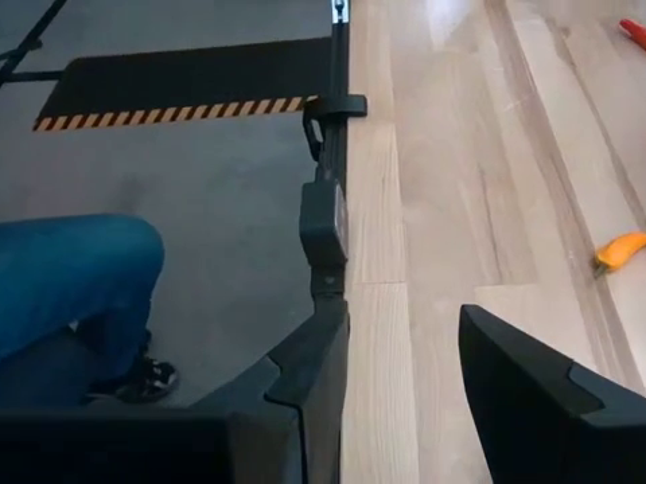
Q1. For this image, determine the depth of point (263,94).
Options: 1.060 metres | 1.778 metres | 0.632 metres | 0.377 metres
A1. 1.778 metres

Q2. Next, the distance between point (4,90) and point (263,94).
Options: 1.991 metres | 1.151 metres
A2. 1.151 metres

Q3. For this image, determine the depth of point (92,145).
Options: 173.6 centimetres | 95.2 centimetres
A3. 173.6 centimetres

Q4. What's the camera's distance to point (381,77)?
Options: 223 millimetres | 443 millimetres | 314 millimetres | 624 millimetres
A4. 443 millimetres

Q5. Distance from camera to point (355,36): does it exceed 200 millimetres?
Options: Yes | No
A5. Yes

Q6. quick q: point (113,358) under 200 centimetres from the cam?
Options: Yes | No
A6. Yes

